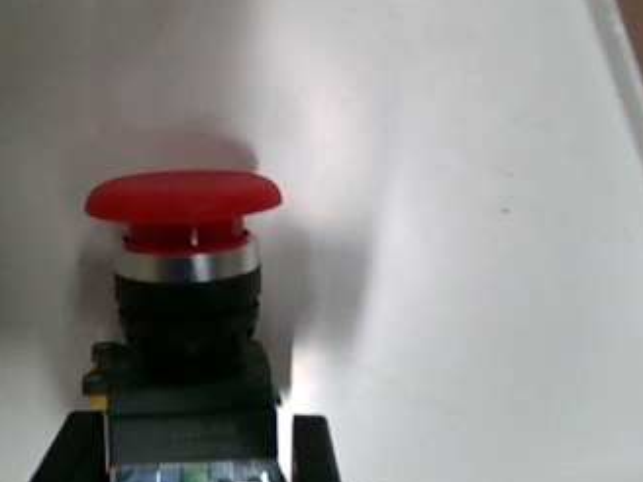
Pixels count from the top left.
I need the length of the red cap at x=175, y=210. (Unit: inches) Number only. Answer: 1.3
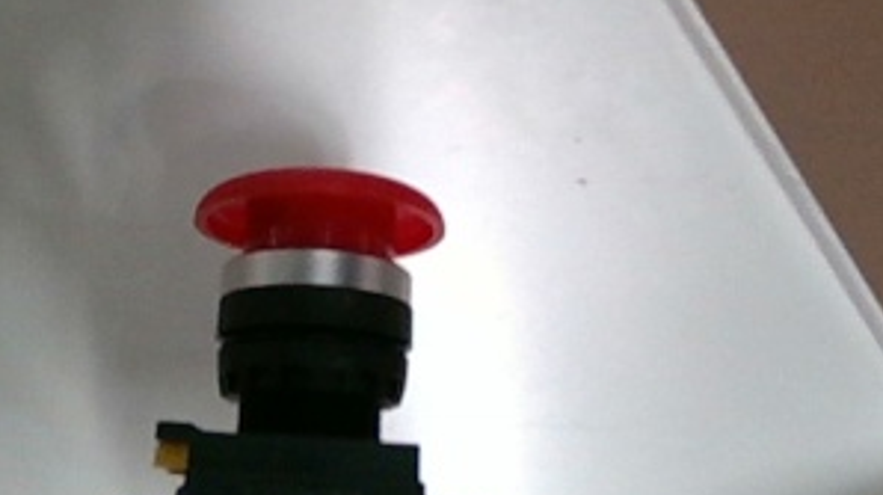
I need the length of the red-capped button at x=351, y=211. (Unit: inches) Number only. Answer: 1.4
